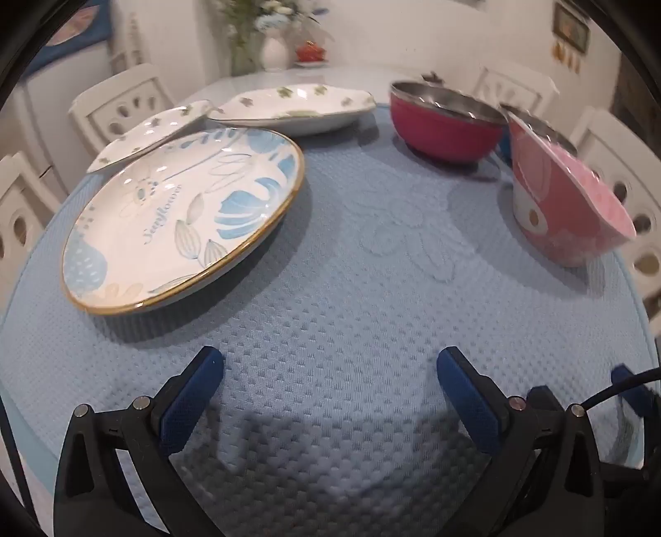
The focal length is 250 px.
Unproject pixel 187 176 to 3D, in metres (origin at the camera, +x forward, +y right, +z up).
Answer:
(0.196, -0.130, 0.092)

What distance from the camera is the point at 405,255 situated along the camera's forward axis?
150 mm

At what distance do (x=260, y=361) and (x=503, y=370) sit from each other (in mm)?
125

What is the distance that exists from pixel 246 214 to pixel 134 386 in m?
0.13

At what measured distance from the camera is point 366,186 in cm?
19.4

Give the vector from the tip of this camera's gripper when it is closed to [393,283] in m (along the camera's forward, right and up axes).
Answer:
(0.007, 0.037, 0.030)

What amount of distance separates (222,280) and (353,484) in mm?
124

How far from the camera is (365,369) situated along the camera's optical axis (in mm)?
109

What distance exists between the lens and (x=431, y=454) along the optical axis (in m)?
0.08

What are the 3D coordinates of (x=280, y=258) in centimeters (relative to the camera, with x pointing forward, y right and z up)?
(14.6, -2.8, 1.0)

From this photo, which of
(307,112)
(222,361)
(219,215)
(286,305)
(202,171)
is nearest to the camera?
(222,361)

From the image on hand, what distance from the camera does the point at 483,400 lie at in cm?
6.4

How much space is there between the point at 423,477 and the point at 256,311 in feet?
0.37

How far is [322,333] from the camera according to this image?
119 mm

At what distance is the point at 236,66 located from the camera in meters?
0.59

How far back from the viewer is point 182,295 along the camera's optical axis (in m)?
0.10

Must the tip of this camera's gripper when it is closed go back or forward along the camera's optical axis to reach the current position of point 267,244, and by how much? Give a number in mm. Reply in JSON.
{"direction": "forward", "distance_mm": 23}

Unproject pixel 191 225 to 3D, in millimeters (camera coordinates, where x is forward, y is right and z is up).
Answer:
(159, -97, 36)

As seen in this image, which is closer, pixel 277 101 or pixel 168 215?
pixel 168 215

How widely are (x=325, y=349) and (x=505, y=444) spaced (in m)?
0.09

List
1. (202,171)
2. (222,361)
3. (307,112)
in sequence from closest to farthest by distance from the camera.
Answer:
(222,361), (202,171), (307,112)

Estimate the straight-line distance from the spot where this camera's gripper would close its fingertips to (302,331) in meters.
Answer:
0.02

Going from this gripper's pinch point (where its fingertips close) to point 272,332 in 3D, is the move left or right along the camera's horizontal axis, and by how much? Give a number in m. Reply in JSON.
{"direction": "left", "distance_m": 0.026}

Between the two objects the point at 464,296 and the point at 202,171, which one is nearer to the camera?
the point at 464,296

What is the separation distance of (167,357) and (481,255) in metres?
0.20

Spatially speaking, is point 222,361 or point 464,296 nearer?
point 222,361

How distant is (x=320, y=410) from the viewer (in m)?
0.10
